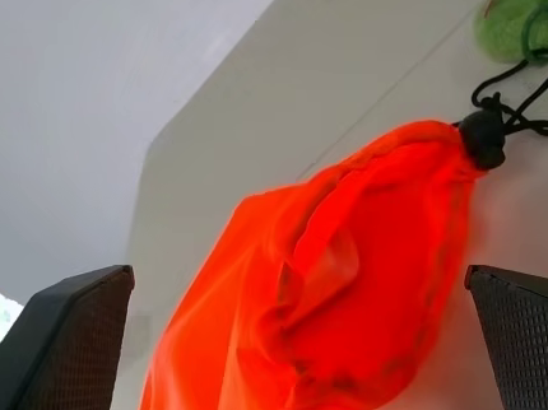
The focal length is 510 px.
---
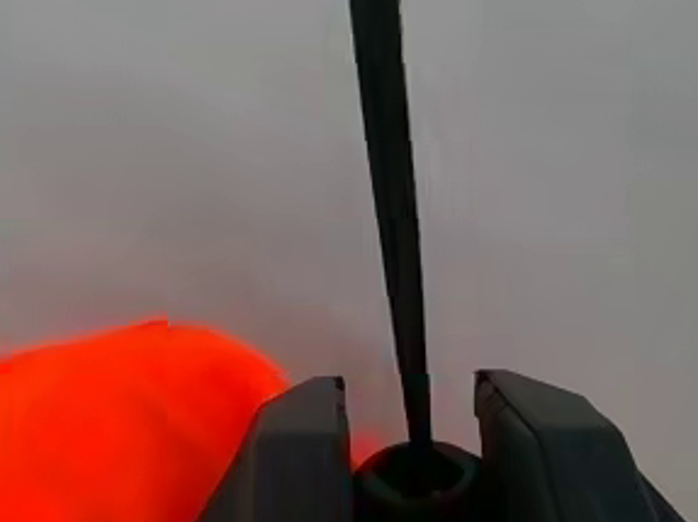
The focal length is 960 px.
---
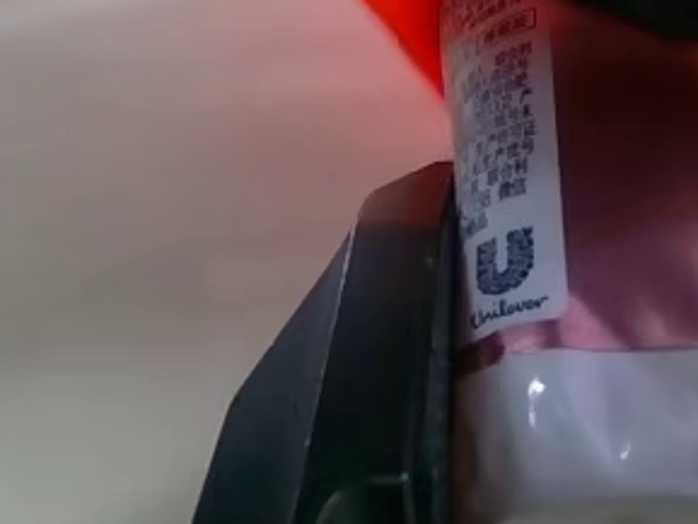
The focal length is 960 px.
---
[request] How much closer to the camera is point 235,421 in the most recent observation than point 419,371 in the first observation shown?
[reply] 98 mm
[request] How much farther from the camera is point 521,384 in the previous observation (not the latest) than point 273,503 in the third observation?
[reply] 30 mm
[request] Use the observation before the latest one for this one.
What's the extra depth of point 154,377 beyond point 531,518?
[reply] 40 mm
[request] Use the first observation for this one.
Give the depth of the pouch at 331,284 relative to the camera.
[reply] 165 mm
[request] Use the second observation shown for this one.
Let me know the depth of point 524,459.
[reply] 76 mm
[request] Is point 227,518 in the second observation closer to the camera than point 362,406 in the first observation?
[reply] yes
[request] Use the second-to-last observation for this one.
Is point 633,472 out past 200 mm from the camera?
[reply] no
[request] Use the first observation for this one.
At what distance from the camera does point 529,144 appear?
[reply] 194 mm
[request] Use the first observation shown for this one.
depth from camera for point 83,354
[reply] 72 mm
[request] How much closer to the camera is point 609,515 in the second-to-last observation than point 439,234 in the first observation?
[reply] 110 mm
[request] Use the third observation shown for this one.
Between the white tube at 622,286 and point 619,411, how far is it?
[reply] 9 mm
